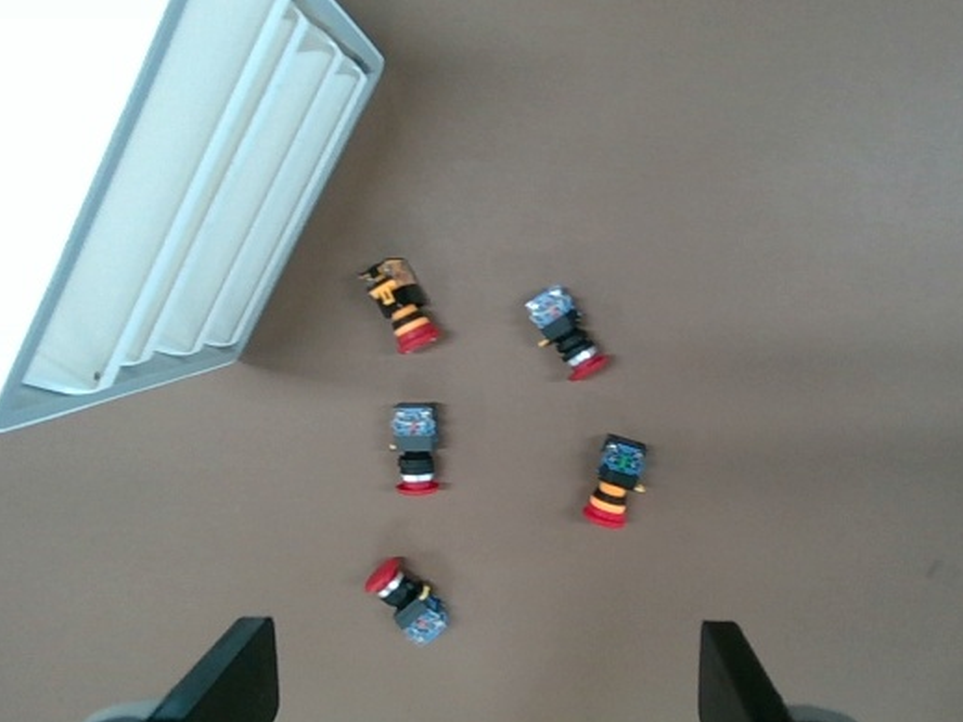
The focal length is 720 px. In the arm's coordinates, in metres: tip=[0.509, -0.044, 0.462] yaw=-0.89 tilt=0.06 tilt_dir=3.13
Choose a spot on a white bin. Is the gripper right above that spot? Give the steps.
White bin: pixel (64, 160)
Going straight down, the gripper lands at: (542, 388)
Offset right in the picture ~ -0.213 m
Offset up in the picture ~ 0.149 m
Picture right, in the arm's axes = (cos(yaw), sin(yaw)) = (cos(-0.89), sin(-0.89)) = (0.629, -0.777)
Picture up, in the arm's axes = (-sin(yaw), cos(yaw)) = (0.777, 0.629)
Move = offset right * picture right + offset up * picture up = -0.213 * (0.629, -0.777) + 0.149 * (0.777, 0.629) = (-0.018, 0.259) m
Target = tip + move = (0.509, -0.044) + (-0.018, 0.259) = (0.491, 0.215) m
Distance to move = sqrt((-0.018)**2 + 0.259**2) = 0.260 m
Lined up (within 0.02 m)? 0.260 >= 0.02, so no
